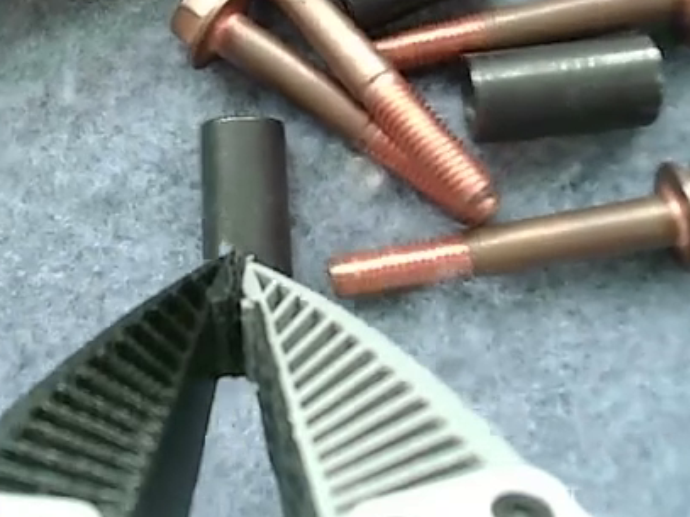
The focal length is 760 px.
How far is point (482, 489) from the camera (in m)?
0.077
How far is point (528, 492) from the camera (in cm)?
7.6
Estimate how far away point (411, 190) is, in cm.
15.9
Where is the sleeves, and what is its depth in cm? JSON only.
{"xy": [560, 85], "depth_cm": 14.3}
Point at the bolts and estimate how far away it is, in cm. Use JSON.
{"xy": [356, 56], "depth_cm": 15.0}
